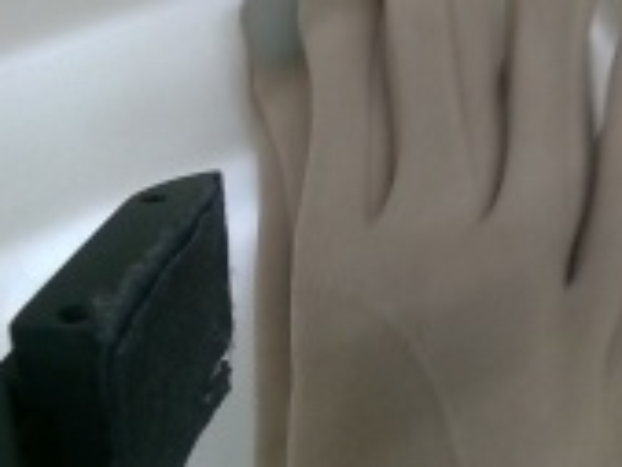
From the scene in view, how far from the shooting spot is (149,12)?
226mm

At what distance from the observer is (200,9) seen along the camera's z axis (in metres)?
0.226

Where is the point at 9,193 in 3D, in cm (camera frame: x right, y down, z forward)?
(-7.4, -1.1, 21.1)

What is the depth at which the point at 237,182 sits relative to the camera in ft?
0.691

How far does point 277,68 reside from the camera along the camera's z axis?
0.712ft

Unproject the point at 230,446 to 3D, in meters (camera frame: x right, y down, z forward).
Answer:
(-0.018, 0.048, 0.190)

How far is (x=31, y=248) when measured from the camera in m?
0.207

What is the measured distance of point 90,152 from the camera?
214 millimetres

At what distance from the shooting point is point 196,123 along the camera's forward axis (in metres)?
0.216

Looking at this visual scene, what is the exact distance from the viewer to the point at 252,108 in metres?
0.216
